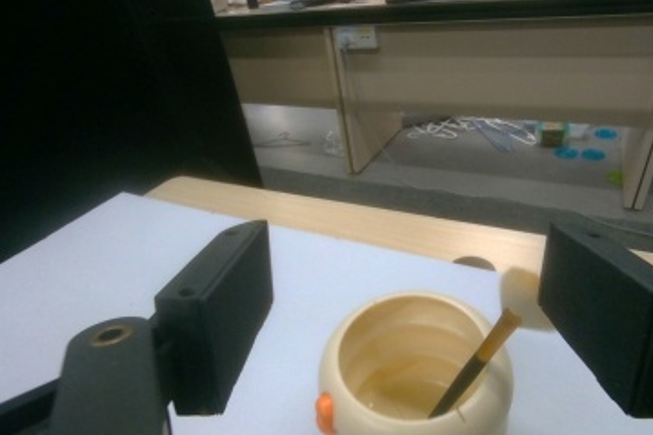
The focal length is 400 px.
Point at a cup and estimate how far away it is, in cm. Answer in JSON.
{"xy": [402, 344], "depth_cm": 26.1}
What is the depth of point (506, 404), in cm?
19.2
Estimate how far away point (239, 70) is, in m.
1.84
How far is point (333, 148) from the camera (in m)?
2.21
